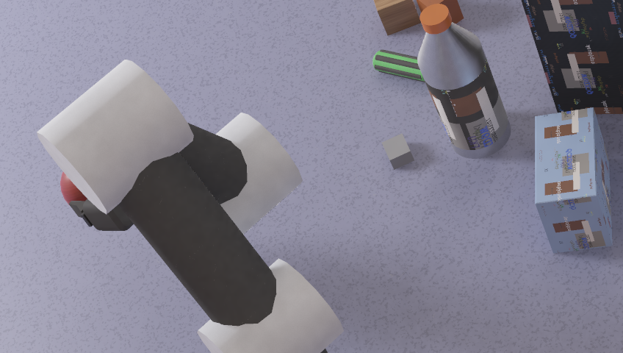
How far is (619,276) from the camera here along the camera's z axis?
1440mm

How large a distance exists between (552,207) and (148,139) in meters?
0.43

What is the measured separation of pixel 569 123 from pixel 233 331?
1.384ft

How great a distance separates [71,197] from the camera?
5.141 feet

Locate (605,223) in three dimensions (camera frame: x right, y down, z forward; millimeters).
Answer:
(286, 46, 1439)

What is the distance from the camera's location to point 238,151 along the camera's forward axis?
4.457 feet

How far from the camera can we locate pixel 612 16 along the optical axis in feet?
4.78

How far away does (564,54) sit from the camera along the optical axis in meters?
1.52

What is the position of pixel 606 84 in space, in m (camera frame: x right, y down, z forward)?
(0.307, -0.096, 1.537)

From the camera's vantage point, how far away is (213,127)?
69.68 inches

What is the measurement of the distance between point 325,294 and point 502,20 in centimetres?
40.6

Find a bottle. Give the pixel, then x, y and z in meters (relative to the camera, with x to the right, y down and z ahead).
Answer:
(461, 86), at (0.154, -0.092, 1.514)

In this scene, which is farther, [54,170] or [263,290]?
[54,170]

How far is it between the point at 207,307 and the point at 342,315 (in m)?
0.27

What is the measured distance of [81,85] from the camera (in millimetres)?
1903

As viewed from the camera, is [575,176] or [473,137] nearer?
[575,176]

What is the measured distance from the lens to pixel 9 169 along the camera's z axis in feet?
6.06

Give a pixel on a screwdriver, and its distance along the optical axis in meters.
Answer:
(397, 65), 1.699 meters

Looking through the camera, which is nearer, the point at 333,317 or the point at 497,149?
the point at 333,317
